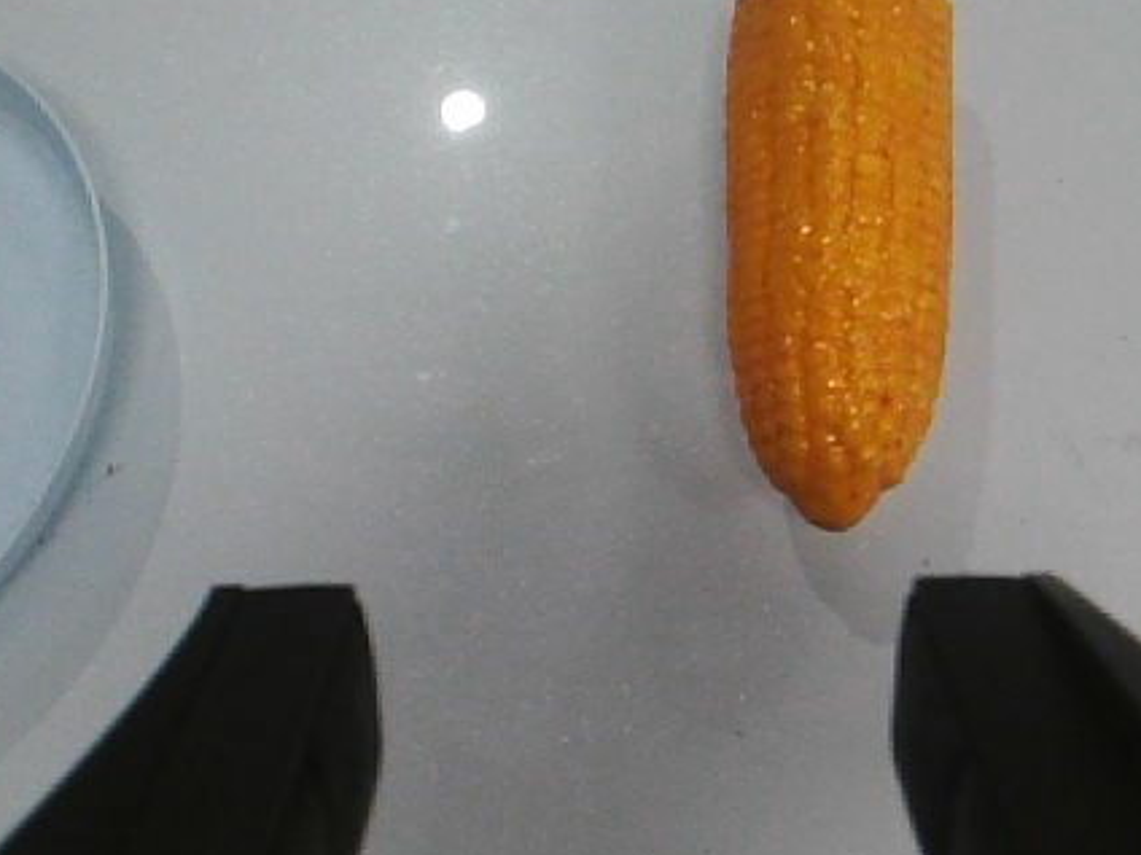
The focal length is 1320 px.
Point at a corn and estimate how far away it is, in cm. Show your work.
Pixel: (840, 33)
Opposite edges: (730, 225), (951, 225)
Size in pixels = 951 - 730 = 221 px
Actual size ~ 4.5 cm
Depth = focal length * actual size / size in pixels = 1320 * 4.5 / 221 = 26.9 cm
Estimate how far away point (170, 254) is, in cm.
33.1
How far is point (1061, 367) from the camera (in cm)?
29.2
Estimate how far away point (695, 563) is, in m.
0.287
